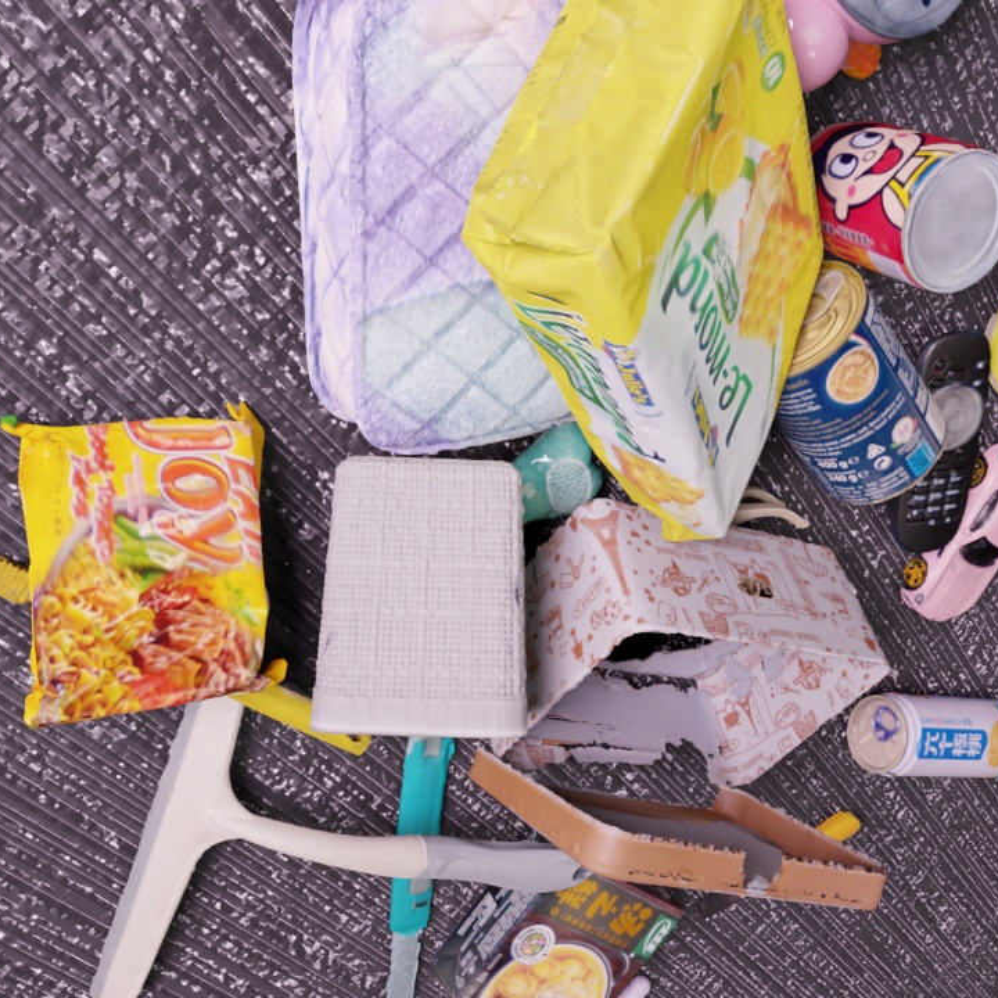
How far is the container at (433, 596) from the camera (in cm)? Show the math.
Edge pixels: (419, 457), (419, 736)
Physical size across the line of sight ≈ 12.2 cm
Size in the image = 736 - 457 = 279 px
Focal length ≈ 1270 px
Distance = focal length × physical size / size in the image = 1270 × 12.2 / 279 = 55.5 cm
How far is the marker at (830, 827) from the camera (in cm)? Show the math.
Edge pixels: (690, 910), (859, 817)
Physical size across the line of sight ≈ 12.8 cm
Size in the image = √((859 - 690)² + (910 - 817)²) = 193 px
Distance = focal length × physical size / size in the image = 1270 × 12.8 / 193 = 84.2 cm
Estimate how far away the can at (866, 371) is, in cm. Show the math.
Edge pixels: (821, 265), (938, 458)
Physical size across the line of sight ≈ 11.6 cm
Size in the image = √((938 - 821)² + (458 - 265)²) = 226 px
Distance = focal length × physical size / size in the image = 1270 × 11.6 / 226 = 65.2 cm
